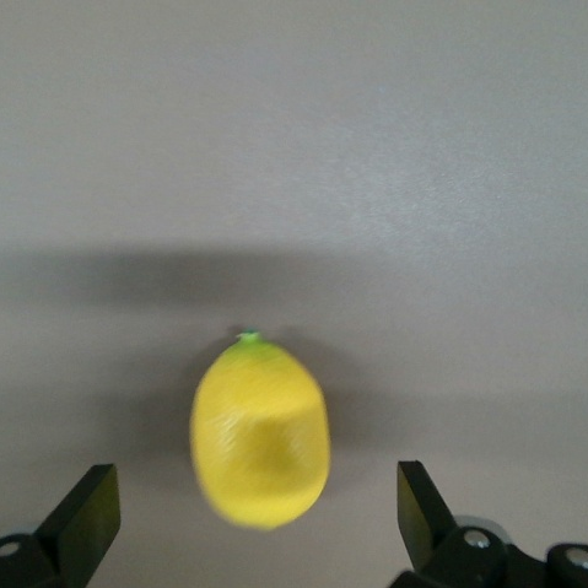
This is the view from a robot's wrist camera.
How far is the yellow lemon seen at 259,432 from where the fingertips are? (in cm) A rough figure will do. Write numbers in words.
Four centimetres

